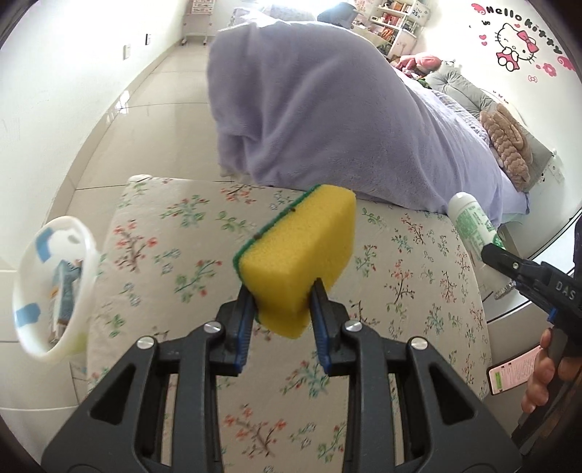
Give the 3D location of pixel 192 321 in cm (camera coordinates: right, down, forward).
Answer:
(-7.9, 8.1, 17.5)

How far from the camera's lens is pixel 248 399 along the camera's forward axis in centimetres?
14.9

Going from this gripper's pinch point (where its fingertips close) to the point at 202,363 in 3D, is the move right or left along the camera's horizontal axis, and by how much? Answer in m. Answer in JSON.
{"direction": "left", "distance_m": 0.024}

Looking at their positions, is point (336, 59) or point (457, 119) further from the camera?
point (457, 119)

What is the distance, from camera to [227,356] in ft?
0.216

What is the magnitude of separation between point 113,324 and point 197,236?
126 millimetres

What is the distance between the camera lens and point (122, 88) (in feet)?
2.499

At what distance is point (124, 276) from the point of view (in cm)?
17.3

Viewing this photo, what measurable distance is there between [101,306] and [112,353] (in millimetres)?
46

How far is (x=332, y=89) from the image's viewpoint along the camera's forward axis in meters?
0.222

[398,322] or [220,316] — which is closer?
[220,316]

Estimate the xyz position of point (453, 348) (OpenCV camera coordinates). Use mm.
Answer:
(253, 175, 221)

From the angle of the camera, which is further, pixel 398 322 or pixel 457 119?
pixel 457 119

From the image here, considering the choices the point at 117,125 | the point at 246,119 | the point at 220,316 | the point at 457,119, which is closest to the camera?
the point at 220,316

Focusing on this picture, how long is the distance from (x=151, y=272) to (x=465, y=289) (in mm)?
470

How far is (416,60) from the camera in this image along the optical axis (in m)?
1.578

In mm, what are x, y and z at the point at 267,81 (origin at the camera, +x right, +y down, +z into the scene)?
(-17, -176, 224)

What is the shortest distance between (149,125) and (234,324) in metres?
1.029

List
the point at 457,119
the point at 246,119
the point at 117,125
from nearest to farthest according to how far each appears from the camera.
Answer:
the point at 246,119 → the point at 457,119 → the point at 117,125

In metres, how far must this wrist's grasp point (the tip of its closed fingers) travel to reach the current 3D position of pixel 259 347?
0.087

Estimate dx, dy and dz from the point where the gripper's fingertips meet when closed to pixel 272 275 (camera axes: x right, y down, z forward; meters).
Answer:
(-0.003, -0.016, -0.044)

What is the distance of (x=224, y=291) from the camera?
199mm

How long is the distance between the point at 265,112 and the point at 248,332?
0.252m

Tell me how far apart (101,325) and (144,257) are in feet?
0.275

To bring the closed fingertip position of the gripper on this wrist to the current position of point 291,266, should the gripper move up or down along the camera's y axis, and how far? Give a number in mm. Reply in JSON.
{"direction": "up", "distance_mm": 20}

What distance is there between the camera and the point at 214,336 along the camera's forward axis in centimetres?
7.0

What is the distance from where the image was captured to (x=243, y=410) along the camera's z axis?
142 mm
